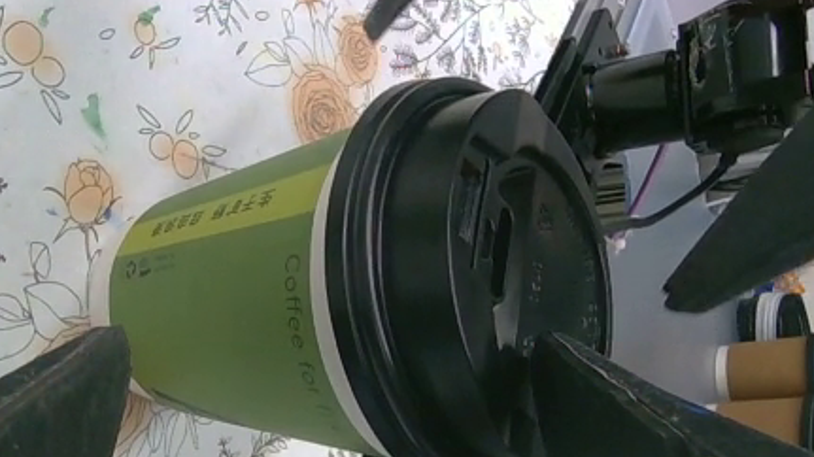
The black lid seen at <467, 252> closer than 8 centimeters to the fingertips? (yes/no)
yes

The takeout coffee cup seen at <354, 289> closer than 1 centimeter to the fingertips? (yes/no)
no

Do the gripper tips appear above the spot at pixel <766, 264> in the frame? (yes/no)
no

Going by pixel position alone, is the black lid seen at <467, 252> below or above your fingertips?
above

